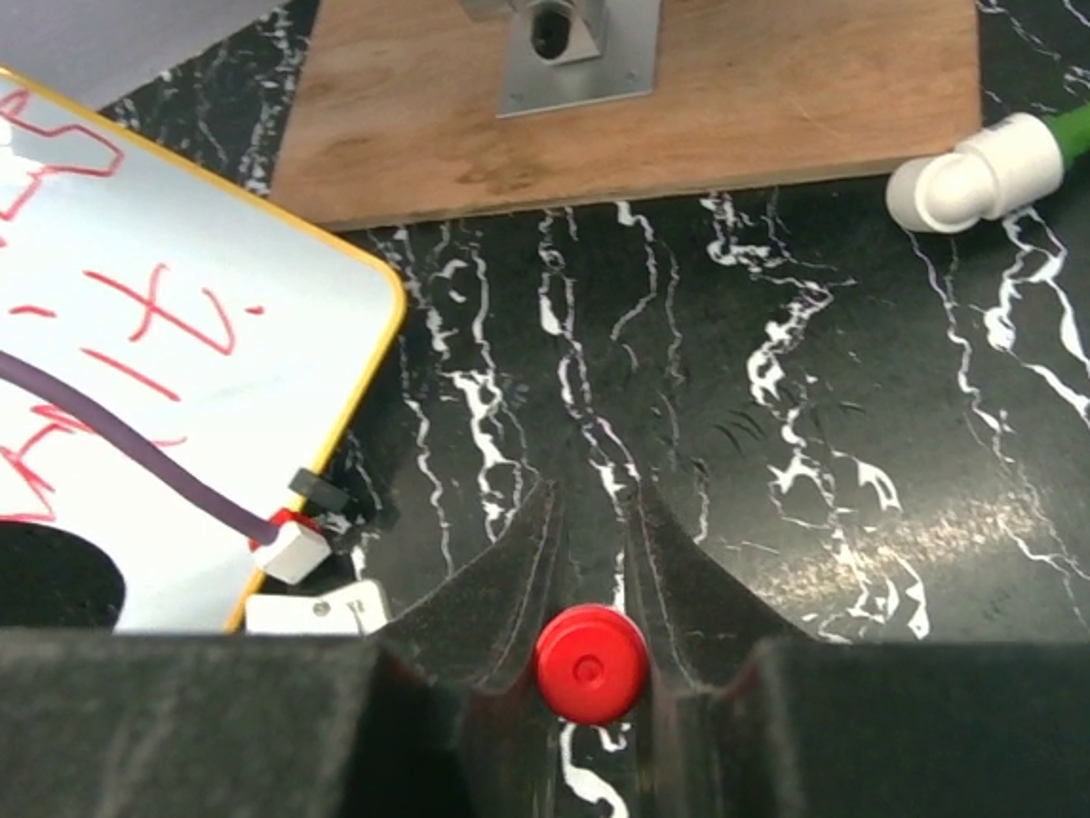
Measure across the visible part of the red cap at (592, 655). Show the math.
True span ≈ 1.3 cm
Edge pixels: (592, 605), (592, 723)
Span in the image = 723 - 605 = 118 px
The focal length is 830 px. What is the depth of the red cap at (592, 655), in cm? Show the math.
Depth = focal length * true span / span in the image = 830 * 1.3 / 118 = 9.1 cm
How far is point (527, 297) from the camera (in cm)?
46.4
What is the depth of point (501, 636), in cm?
8.0
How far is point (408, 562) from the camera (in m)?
0.436
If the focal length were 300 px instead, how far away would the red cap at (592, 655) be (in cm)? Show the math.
Depth = focal length * true span / span in the image = 300 * 1.3 / 118 = 3.3 cm
